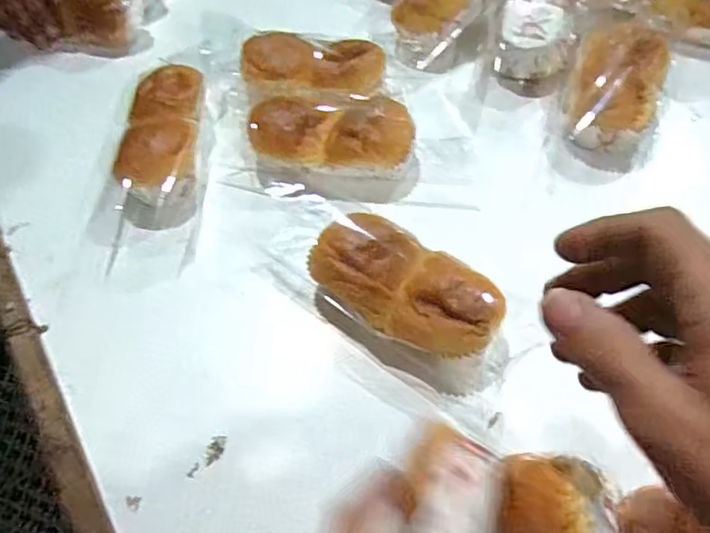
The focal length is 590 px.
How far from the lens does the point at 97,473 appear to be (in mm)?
384

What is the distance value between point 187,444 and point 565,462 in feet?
0.785

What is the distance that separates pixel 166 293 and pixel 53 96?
0.932 feet

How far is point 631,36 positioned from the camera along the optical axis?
54.2 centimetres

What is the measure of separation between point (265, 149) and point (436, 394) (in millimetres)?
247

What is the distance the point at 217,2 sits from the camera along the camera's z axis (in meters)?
0.703

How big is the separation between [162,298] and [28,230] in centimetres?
14.7

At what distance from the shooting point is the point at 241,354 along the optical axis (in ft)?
1.408

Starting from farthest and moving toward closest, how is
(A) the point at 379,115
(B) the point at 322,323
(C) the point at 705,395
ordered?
(A) the point at 379,115, (B) the point at 322,323, (C) the point at 705,395

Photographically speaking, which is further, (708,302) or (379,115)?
(379,115)

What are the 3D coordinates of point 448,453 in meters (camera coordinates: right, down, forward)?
(0.048, 0.097, 0.303)

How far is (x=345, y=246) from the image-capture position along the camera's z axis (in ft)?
1.383

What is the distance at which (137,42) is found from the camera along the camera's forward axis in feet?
2.161

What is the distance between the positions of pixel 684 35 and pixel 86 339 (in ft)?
2.005

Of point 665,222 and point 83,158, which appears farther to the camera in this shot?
point 83,158

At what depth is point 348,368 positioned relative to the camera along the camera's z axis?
418 millimetres

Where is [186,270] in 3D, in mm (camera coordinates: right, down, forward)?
(-134, 3, 474)

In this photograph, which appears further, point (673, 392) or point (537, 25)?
point (537, 25)

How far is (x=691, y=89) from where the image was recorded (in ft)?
1.816

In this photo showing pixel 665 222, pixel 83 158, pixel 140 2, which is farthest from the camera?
pixel 140 2

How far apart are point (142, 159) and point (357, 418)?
0.270 m

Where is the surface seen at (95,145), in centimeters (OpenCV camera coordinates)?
(-24.2, -11.3, 55.9)

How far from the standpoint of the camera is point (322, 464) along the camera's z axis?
383 mm
